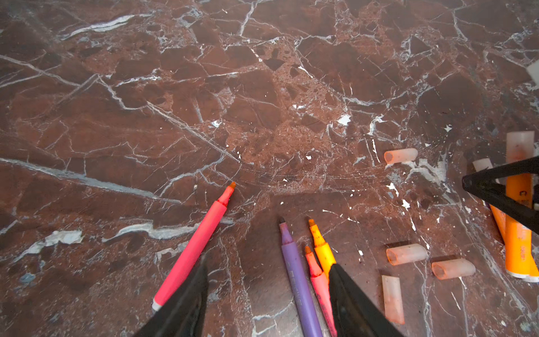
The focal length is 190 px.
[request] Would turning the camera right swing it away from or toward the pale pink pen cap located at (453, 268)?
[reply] toward
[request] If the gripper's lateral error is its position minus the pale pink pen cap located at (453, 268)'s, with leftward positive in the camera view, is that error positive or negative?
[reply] positive
